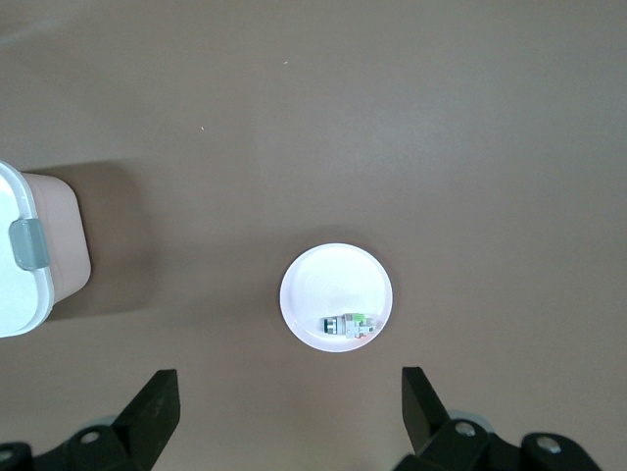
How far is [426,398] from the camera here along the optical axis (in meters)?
0.122

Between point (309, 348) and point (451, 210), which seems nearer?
point (451, 210)

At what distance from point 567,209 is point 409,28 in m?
0.380

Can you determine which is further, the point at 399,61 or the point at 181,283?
the point at 181,283

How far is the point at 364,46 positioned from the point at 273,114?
174mm

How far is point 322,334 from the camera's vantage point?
25.09 inches

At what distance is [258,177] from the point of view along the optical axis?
0.615m

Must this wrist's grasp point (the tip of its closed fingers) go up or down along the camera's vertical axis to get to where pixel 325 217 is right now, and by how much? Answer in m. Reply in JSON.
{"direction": "up", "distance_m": 0.092}

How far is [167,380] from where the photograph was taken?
14.0 centimetres

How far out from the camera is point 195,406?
2.217 ft

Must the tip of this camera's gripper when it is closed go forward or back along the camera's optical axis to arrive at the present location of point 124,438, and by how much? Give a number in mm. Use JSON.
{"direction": "back", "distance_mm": 52}

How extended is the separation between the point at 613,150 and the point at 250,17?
0.604 meters

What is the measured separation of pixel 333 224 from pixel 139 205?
1.061 feet

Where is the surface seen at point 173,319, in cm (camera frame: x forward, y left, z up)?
(65.4, 24.5, -14.2)

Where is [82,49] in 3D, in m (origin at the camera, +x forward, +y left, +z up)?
(0.594, 0.368, 0.296)

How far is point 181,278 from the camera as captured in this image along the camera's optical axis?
2.110 feet

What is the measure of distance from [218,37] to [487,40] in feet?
1.353

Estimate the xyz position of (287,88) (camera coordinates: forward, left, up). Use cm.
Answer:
(59.3, 4.4, 23.2)

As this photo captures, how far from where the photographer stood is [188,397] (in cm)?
67.4

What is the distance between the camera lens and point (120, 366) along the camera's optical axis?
0.669 m

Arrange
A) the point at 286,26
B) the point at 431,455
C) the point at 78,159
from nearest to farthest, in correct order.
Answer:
the point at 431,455 → the point at 286,26 → the point at 78,159

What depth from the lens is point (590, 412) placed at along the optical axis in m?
0.654

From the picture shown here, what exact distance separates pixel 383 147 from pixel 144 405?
544 mm

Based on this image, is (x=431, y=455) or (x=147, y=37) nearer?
(x=431, y=455)

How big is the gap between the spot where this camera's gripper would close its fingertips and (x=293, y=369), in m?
0.525

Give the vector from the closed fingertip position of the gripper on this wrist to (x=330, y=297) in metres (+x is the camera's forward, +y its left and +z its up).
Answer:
(0.471, -0.036, -0.042)

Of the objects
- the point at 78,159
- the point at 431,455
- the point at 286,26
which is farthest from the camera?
the point at 78,159
